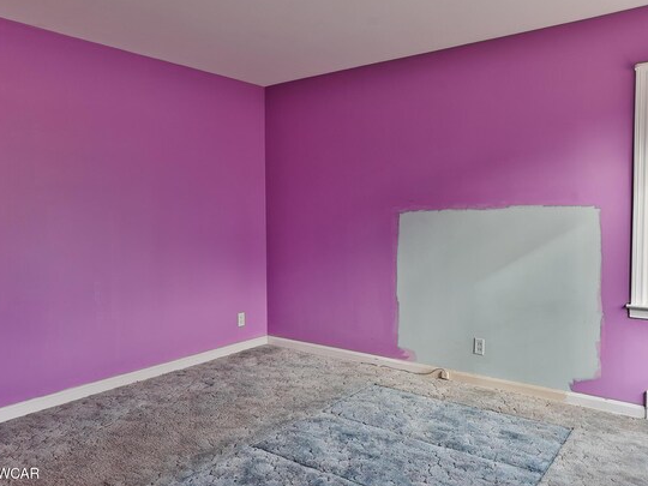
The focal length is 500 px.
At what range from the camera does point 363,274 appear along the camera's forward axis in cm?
412

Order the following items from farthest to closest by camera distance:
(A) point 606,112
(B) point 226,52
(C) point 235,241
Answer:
(C) point 235,241
(B) point 226,52
(A) point 606,112

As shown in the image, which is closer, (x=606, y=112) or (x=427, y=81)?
(x=606, y=112)

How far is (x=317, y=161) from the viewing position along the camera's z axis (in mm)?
4342

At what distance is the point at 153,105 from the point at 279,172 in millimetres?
1276

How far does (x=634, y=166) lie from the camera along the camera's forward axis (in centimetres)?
289

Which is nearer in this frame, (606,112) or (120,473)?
(120,473)

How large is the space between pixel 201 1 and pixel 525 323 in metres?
2.80

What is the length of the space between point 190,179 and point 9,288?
1513 millimetres

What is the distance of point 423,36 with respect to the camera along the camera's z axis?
329 cm

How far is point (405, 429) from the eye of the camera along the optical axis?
2812mm

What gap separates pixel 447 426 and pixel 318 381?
1104mm

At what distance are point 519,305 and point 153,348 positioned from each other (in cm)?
268

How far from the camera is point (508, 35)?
328cm

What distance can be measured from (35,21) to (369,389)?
10.3 ft

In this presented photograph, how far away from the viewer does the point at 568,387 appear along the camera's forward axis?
10.4ft

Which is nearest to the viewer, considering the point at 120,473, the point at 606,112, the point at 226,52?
the point at 120,473

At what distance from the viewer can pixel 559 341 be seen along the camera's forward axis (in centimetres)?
318

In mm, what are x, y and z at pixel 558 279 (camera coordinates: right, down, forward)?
(1501, 230, 3173)

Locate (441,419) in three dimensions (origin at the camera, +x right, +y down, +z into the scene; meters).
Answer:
(0.69, 1.04, 2.93)

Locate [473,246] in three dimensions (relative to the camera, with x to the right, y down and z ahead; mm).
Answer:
(1058, 25, 3522)

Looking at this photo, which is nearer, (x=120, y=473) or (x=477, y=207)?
(x=120, y=473)

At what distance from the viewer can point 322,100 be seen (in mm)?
4272
